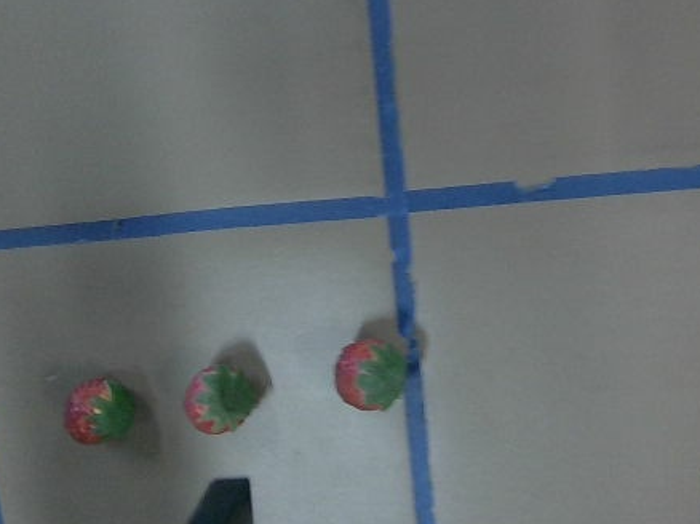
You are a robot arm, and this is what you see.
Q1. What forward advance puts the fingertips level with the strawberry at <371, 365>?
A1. approx. 15.5 centimetres

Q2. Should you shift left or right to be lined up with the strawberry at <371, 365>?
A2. left

